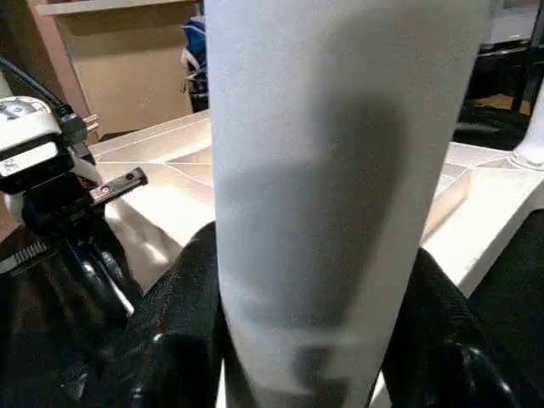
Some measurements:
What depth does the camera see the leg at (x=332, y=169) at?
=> 5.0 cm
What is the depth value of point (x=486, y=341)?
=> 6.0 cm
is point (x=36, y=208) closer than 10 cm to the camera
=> no
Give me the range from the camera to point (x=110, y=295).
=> 24.3 cm
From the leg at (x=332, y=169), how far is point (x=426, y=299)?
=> 3.9 cm
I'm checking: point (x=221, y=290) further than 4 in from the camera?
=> no
